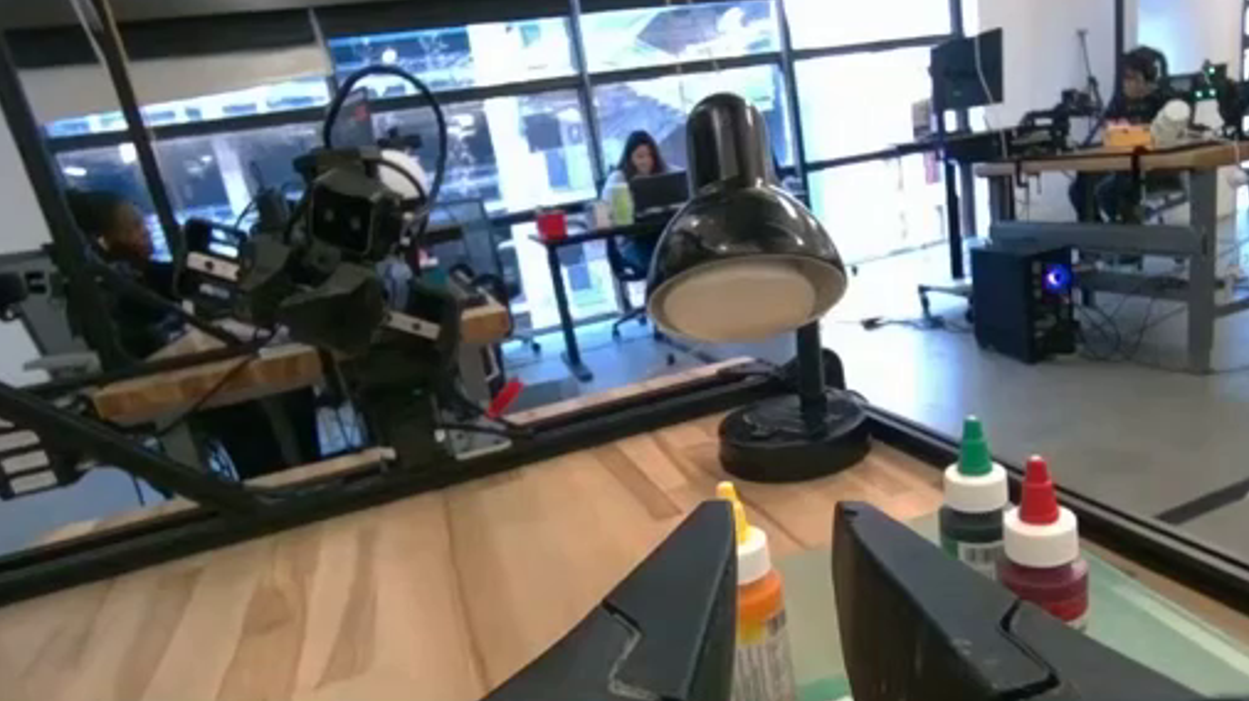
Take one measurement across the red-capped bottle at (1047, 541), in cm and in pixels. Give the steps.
Real size ≈ 2.6 cm
Edges: (1005, 541), (1077, 541)
Size in the image = 1077 − 1005 = 72 px
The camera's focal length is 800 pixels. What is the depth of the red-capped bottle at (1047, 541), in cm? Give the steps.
Depth = focal length × real size ÷ size in the image = 800 × 2.6 ÷ 72 = 28.9 cm
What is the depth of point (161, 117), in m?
3.529
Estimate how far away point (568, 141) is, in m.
4.069
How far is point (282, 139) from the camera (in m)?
3.681
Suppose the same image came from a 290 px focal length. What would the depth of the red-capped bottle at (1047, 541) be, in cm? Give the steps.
Depth = focal length × real size ÷ size in the image = 290 × 2.6 ÷ 72 = 10.5 cm
